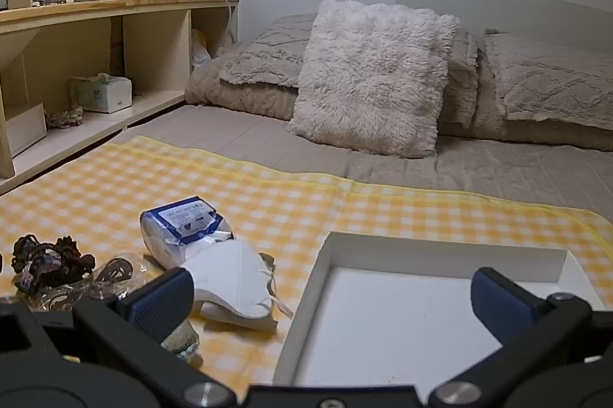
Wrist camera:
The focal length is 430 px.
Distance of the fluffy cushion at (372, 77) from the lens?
I'd estimate 37.8 inches.
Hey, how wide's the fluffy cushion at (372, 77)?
Probably around 13.7 inches.
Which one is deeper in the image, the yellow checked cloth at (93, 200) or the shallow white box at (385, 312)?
The yellow checked cloth is more distant.
